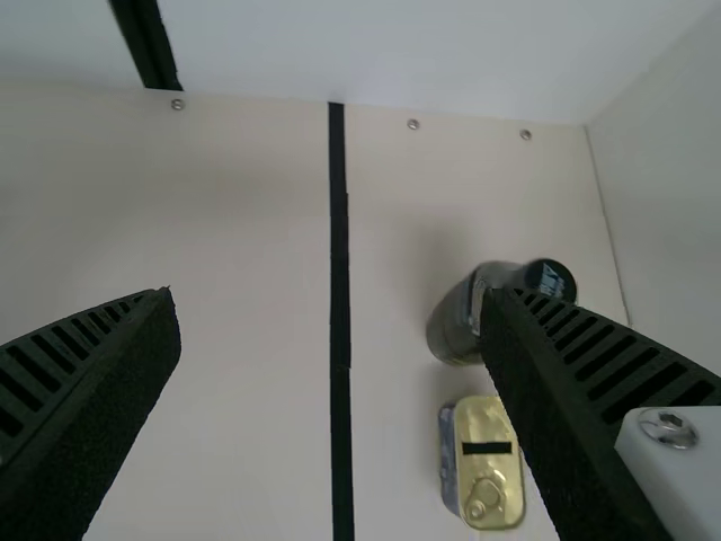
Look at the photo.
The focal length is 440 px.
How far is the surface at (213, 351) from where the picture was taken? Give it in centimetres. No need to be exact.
Around 39 cm.
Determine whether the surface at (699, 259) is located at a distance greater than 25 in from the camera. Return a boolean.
false
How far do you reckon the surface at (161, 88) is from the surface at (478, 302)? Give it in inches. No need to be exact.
About 16 in apart.
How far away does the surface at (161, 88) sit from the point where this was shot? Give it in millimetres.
The camera is 465 mm from the surface at (161, 88).
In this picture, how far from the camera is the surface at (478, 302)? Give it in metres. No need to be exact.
Somewhere near 0.32 m.
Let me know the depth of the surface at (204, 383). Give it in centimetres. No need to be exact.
It's about 38 cm away.
